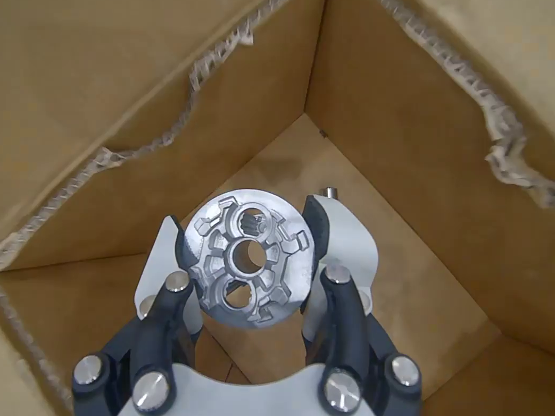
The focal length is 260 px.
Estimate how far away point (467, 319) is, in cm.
23.7
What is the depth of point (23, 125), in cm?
9.6
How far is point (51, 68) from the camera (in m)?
0.089
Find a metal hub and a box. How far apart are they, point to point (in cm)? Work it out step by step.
Metal hub: pixel (239, 219), depth ~ 10.8 cm
Box: pixel (111, 78), depth ~ 10.4 cm
Offset across the image ~ 7.9 cm
Depth offset = 10.8 - 10.4 = 0.4 cm
Total distance = sqrt(offset across the image**2 + depth offset**2) = sqrt(7.9**2 + 0.4**2) = 7.9 cm
